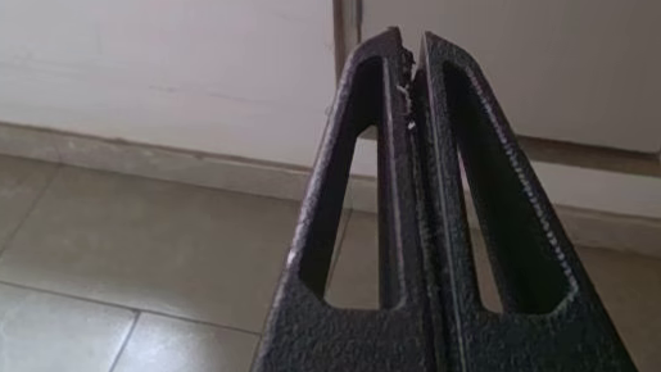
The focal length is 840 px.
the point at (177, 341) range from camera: 1365 millimetres
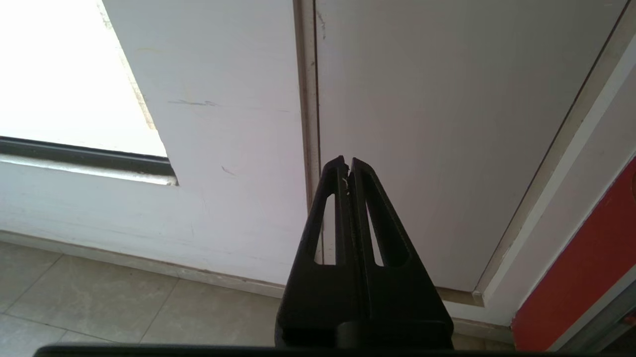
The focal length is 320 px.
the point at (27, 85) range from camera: 936 millimetres
